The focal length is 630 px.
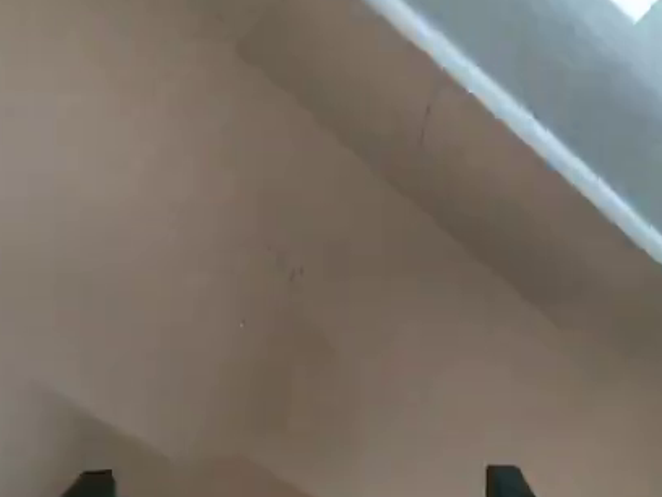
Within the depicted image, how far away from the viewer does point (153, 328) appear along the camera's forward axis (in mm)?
423

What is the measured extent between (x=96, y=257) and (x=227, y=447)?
15.9cm

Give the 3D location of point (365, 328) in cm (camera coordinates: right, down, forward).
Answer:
(2.3, 5.3, 41.8)

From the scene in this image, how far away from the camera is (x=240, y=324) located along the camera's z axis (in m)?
0.421

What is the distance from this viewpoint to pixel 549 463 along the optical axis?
435 mm

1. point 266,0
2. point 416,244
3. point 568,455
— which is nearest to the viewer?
point 266,0

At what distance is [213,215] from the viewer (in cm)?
40.6

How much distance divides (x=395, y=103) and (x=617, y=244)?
16.9 cm

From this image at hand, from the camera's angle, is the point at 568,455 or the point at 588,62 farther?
the point at 568,455

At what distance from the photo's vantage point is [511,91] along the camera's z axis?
0.383 m

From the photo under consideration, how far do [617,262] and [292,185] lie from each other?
21.5 centimetres

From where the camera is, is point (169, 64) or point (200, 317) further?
point (200, 317)

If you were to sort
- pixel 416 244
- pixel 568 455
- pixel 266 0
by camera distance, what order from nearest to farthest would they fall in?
pixel 266 0
pixel 416 244
pixel 568 455

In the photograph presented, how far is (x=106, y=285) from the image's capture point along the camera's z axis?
16.46 inches

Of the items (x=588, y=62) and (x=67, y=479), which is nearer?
(x=588, y=62)

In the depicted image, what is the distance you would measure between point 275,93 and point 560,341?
247mm

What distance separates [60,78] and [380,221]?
218 millimetres

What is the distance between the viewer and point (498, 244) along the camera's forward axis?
40.3 centimetres

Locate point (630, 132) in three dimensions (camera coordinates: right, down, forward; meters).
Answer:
(0.185, -0.072, 0.385)

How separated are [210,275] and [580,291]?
9.55 inches

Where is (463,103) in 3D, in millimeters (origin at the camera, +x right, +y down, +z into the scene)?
(81, -89, 385)

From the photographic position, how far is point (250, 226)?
0.406 m

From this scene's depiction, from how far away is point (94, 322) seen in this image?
42.4 centimetres
